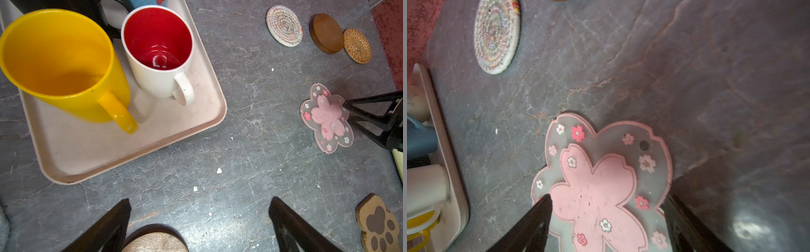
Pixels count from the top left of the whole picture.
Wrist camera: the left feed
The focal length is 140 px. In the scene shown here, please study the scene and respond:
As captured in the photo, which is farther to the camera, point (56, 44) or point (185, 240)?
point (185, 240)

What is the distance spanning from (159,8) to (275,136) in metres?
0.28

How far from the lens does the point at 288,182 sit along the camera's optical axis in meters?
0.27

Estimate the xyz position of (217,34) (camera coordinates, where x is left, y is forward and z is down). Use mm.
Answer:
(-36, 296, -176)

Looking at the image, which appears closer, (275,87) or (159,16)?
(159,16)

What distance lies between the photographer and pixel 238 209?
237 millimetres

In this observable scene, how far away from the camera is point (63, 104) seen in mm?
123

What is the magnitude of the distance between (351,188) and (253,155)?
0.812ft

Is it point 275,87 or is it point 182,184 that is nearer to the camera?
point 182,184

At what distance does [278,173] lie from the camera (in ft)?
0.89

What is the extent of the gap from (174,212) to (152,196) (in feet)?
0.14

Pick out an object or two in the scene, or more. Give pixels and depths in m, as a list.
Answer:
- yellow cup (60, 61): 0.164 m

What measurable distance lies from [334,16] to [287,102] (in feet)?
1.13

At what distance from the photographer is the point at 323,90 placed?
1.134 ft

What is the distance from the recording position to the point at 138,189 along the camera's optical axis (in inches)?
8.11

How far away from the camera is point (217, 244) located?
21.9 centimetres

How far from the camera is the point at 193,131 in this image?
0.24 meters

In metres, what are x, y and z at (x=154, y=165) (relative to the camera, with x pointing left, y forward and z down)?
(0.070, 0.217, 0.058)
